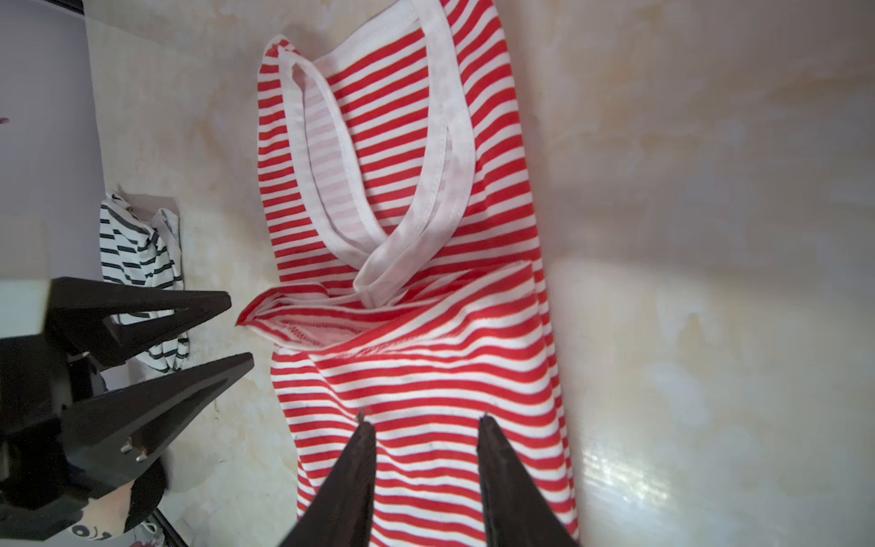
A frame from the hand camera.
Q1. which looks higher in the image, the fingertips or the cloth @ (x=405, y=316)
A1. the cloth @ (x=405, y=316)

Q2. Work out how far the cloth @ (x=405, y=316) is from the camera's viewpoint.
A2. 15.1 centimeters

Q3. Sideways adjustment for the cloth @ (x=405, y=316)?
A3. 0.9 centimeters to the left

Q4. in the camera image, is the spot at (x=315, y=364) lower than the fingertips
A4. no

